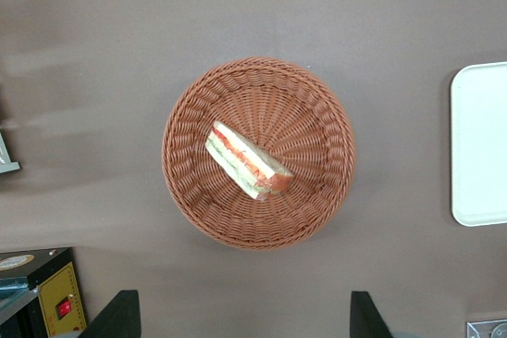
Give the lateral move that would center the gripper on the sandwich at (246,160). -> Left by 25 mm
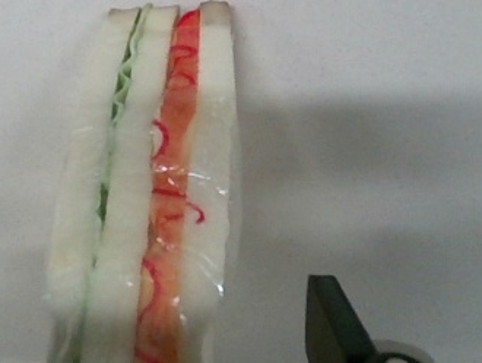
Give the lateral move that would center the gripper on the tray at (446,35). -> Right by 110 mm
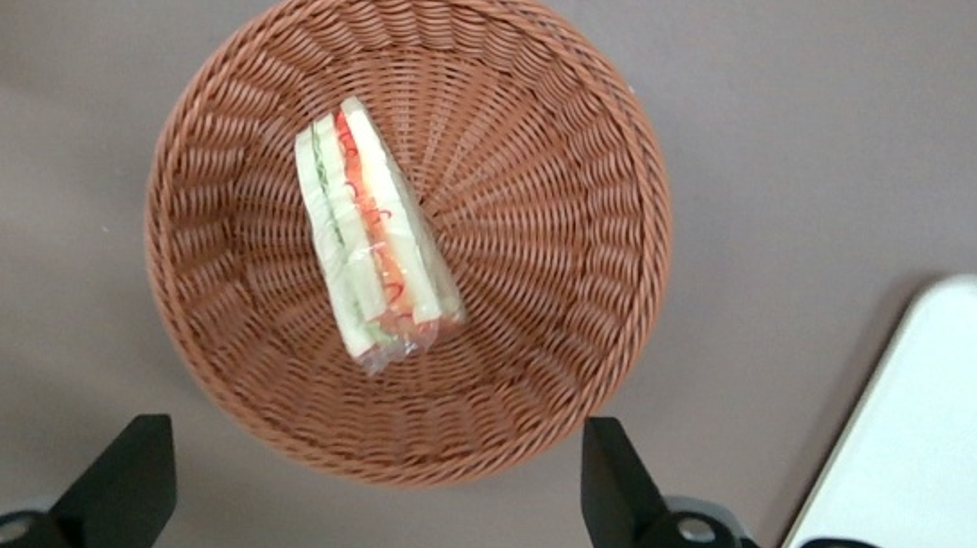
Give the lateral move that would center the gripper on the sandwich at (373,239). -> Left by 17 mm
